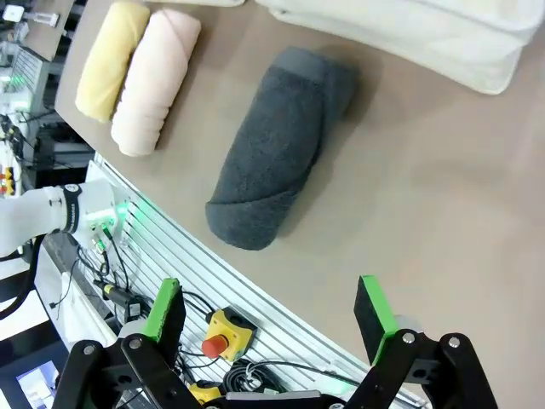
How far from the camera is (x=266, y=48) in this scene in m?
0.33

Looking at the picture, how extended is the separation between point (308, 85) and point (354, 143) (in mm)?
85

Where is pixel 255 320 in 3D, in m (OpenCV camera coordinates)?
(-0.034, 0.217, 0.579)

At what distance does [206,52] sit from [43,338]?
1.03 metres

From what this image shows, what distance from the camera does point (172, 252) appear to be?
67.5cm

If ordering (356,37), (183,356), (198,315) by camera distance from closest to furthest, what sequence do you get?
(356,37) → (198,315) → (183,356)

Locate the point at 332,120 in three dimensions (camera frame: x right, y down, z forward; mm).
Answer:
(52, -78, 259)

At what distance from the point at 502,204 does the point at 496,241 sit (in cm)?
3.6

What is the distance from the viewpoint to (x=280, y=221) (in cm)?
30.1

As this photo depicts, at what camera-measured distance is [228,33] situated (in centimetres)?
35.9

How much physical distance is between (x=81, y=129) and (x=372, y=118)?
60.5 cm

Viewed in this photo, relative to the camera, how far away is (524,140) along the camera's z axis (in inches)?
8.35

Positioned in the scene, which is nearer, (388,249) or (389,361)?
(389,361)

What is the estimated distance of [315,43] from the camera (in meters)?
0.30

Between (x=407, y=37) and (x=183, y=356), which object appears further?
(x=183, y=356)

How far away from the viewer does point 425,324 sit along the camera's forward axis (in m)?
0.28

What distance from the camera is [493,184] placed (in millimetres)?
234

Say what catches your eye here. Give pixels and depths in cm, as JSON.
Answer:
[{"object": "silver grooved aluminium rail", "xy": [183, 243], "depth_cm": 65.5}, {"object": "red emergency-stop button", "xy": [223, 335], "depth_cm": 54.9}]
